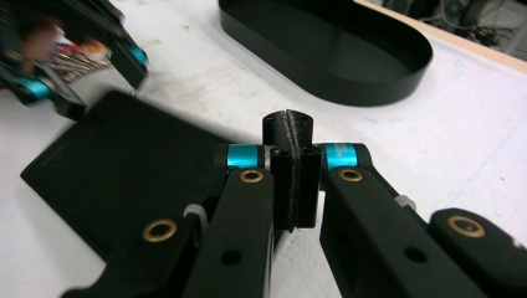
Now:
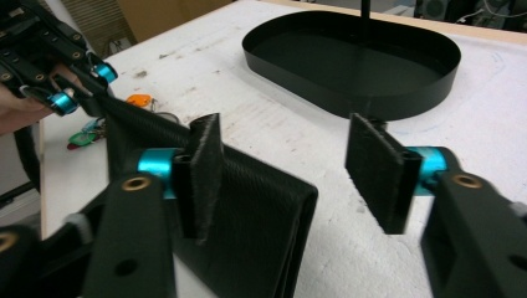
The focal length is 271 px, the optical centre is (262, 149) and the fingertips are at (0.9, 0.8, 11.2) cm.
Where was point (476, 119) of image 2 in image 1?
[436, 117]
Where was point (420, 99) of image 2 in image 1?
[391, 91]
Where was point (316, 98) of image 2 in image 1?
[291, 73]
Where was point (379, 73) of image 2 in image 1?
[355, 59]
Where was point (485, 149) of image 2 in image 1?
[441, 145]
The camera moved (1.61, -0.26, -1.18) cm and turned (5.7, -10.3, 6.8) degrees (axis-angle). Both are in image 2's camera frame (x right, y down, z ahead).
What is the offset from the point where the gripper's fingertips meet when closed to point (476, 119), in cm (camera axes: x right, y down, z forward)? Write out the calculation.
In image 1: (436, 117)
Lens distortion: small
With the camera's turn undone = (436, 117) rotated by (-5.7, 10.3, -6.8) degrees = (507, 115)
Parallax in x = 507 - 476 = 31 px
Pixels from centre = 507 - 262 = 245 px
Depth = (focal length * move right - pixels from centre * move ahead) / parallax = (271 * 1.61 - 245 * (-1.18)) / 31 = (436.31 - (-289.1)) / 31 = 725.41 / 31 = 23.4 cm
Right of the camera: about 18.7 cm
Down from the camera: about -2.6 cm
Offset = (right, down, depth) - fingertips = (18.7, -2.6, 23.4) - (0.9, 0.8, 11.2) = (17.8, -3.4, 12.2) cm
If I closed now, would that point be between the fingertips? no
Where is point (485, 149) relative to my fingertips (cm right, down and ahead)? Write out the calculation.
In image 1: (441, 145)
Lens distortion: small
With the camera's turn undone = (441, 145) rotated by (-5.7, 10.3, -6.8) degrees = (521, 146)
Parallax in x = 521 - 485 = 36 px
Pixels from centre = 521 - 262 = 259 px
Depth = (focal length * move right - pixels from centre * move ahead) / parallax = (271 * 1.61 - 259 * (-1.18)) / 36 = (436.31 - (-305.62)) / 36 = 741.93 / 36 = 20.6 cm
Right of the camera = (x - centre x) * depth / focal length = (485 - 262) * 20.6 / 271 = 17.0 cm
Down from the camera = (y - centre y) * depth / focal length = (149 - 149) * 20.6 / 271 = 0.0 cm
Offset = (right, down, depth) - fingertips = (17.0, 0.0, 20.6) - (0.9, 0.8, 11.2) = (16.1, -0.8, 9.4) cm
If I closed now, would that point be between the fingertips? no
